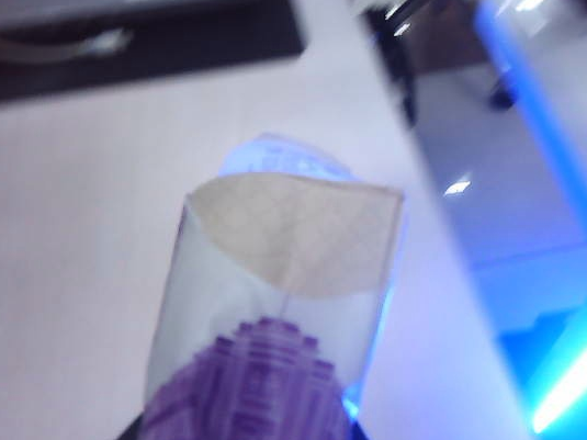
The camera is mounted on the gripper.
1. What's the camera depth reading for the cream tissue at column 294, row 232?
approximately 9.3 centimeters
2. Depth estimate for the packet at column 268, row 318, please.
approximately 8.4 centimeters
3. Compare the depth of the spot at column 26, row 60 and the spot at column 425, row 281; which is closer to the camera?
the spot at column 425, row 281
